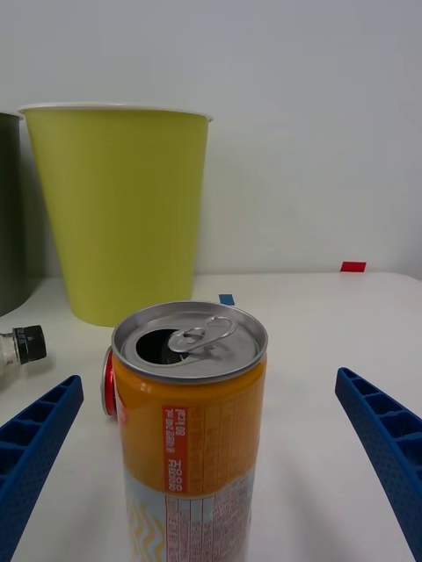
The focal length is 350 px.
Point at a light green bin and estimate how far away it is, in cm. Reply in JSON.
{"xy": [119, 212], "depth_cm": 34.2}
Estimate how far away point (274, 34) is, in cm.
45.6
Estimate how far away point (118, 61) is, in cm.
44.6
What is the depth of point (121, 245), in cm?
35.8
